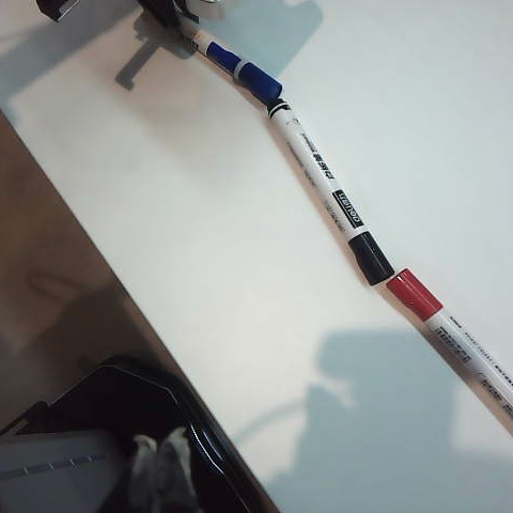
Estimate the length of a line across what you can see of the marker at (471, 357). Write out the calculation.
True size ≈ 1.5 cm
Edges: (464, 364), (483, 347)
Size in pixels = √((483 - 464)² + (364 - 347)²) = 25 px
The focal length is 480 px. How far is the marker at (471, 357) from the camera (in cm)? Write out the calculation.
Depth = focal length · true size / size in pixels = 480 · 1.5 / 25 = 28.8 cm
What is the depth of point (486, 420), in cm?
28.2
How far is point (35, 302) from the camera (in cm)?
128.9
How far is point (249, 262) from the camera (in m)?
0.335
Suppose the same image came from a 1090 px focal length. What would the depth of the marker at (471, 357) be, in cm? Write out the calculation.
Depth = focal length · true size / size in pixels = 1090 · 1.5 / 25 = 65.4 cm
